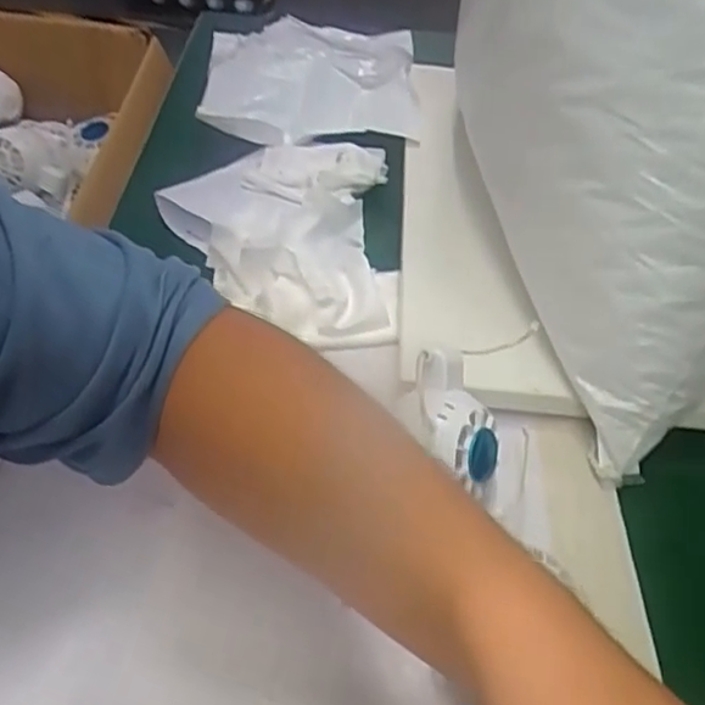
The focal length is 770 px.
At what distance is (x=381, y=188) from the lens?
0.584 meters

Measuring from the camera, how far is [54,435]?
0.309 metres

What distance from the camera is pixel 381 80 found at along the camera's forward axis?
650 millimetres

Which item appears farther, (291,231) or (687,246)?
(291,231)

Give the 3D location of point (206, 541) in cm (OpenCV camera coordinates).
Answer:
(-7.5, 9.7, 39.7)

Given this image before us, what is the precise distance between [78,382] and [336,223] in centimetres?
28.6

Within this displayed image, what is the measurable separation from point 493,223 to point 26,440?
330 millimetres

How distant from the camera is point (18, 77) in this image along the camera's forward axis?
2.604 feet

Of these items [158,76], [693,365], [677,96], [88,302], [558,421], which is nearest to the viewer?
[88,302]

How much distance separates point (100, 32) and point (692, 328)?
2.111 feet

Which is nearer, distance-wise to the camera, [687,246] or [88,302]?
[88,302]

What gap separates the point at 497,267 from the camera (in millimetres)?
509

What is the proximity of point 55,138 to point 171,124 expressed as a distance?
0.146m

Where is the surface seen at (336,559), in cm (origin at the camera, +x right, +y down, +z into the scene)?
(-0.6, 7.4, 27.7)

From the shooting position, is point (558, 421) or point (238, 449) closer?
point (238, 449)

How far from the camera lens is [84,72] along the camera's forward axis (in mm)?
779

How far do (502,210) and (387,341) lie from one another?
0.114m

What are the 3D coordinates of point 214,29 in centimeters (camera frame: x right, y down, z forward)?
(-13.8, -32.3, 76.9)

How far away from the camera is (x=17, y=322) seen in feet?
0.917

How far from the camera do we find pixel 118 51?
2.517 ft

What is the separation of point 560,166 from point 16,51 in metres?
0.628

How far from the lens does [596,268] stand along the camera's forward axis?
40.2 centimetres

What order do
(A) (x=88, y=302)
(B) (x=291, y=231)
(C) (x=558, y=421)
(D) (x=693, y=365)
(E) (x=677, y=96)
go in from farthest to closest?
1. (B) (x=291, y=231)
2. (C) (x=558, y=421)
3. (D) (x=693, y=365)
4. (E) (x=677, y=96)
5. (A) (x=88, y=302)
